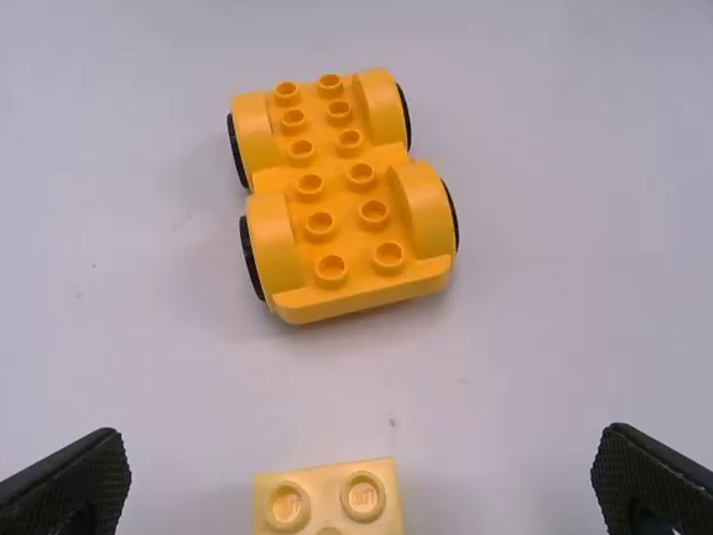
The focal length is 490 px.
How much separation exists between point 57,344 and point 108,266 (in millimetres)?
30

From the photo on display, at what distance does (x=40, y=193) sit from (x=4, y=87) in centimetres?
8.1

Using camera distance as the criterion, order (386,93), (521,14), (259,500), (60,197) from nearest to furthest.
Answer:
1. (259,500)
2. (386,93)
3. (60,197)
4. (521,14)

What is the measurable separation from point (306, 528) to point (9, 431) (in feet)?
0.31

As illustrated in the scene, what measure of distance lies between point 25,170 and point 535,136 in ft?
0.67

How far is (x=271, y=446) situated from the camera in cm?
12.9

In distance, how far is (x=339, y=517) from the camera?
3.99 inches

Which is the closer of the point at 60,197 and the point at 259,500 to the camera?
the point at 259,500

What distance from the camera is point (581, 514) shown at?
0.12m

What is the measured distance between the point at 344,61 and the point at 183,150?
8.4 cm

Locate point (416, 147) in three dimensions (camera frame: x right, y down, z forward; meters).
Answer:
(0.023, -0.047, 0.189)

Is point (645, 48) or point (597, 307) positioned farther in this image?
point (645, 48)

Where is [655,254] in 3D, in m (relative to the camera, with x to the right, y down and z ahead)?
(0.097, -0.004, 0.156)

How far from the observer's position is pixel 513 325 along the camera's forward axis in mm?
145

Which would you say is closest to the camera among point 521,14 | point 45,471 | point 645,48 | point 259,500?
point 45,471

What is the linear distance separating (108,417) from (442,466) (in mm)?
94

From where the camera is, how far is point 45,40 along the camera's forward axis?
24.9cm

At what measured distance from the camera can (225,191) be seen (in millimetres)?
183

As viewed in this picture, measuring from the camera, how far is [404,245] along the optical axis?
0.456 ft

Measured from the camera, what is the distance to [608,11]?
0.766ft

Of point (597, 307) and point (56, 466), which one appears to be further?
point (597, 307)

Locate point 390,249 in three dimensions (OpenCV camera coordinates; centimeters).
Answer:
(1.0, -0.5, 13.6)

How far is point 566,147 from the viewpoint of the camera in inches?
7.28
